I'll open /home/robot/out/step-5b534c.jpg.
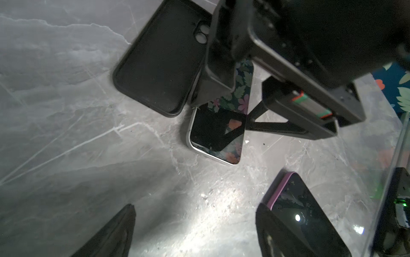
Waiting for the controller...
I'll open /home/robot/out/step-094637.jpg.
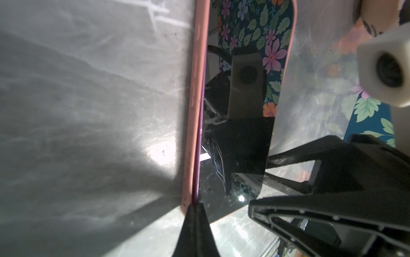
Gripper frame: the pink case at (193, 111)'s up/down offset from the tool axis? The up/down move of the end effector in its own frame that lines it up with the pink case at (193, 111) is 6.0cm up.
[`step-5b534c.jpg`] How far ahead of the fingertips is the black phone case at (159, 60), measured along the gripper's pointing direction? Projected onto the approach axis, the distance from the fingertips to the black phone case at (159, 60) comes to 12.1cm.
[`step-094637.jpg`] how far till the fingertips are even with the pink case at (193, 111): For the fingertips to be even with the pink case at (193, 111), the arm must advance 1.5cm.
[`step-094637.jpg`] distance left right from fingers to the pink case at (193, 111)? The off-center distance of the pink case at (193, 111) from the gripper centerline is 0.1cm left.
